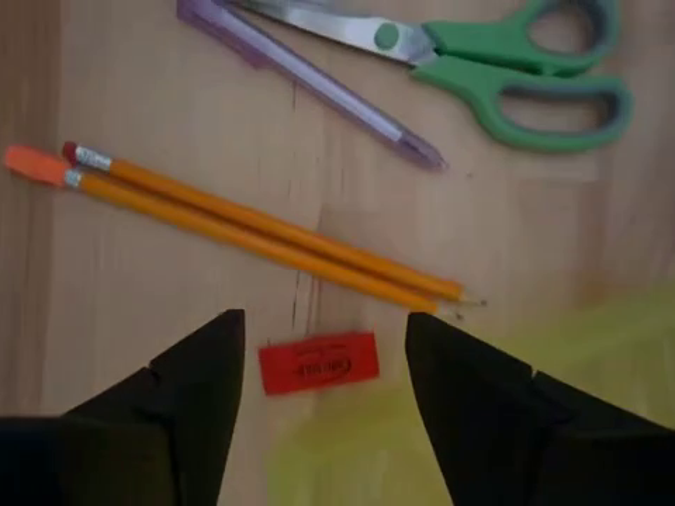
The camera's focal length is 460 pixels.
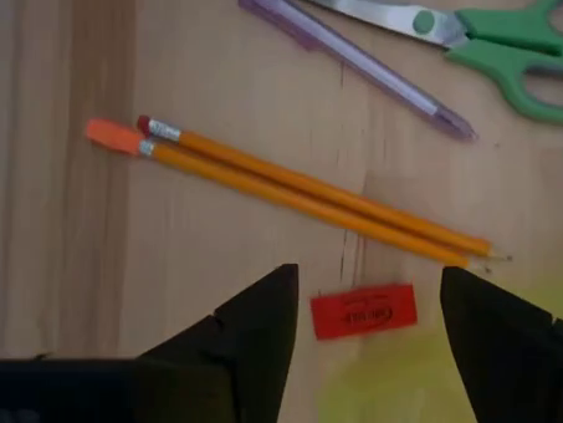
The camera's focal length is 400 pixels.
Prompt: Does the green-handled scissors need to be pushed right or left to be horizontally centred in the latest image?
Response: left

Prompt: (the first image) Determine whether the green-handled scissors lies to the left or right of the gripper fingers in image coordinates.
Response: right

